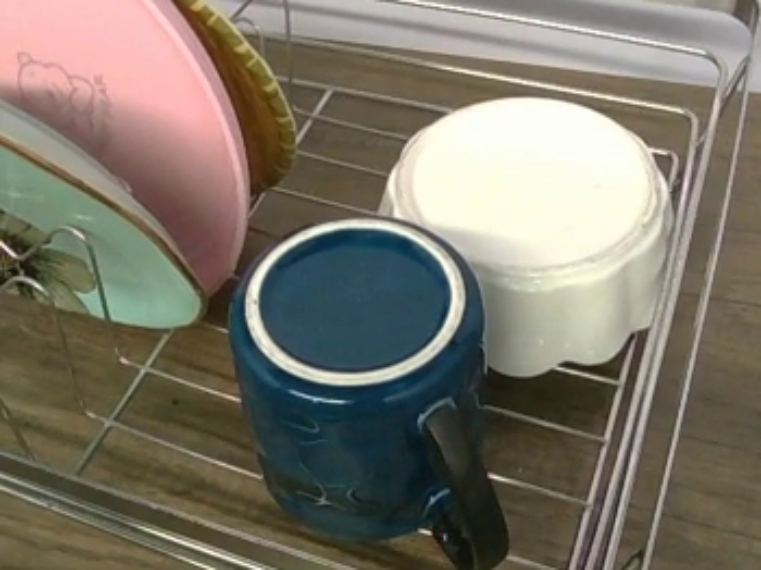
> How big is the mug near (355, 318) along its longest side? In cm, please. Number only.
11.3
> More than 10cm wide: is that true of the mug near (355, 318)? Reply YES or NO.
NO.
> What's the distance from my viewpoint to the dish rack near (109, 425)? In cm, please. Number only.
38.1
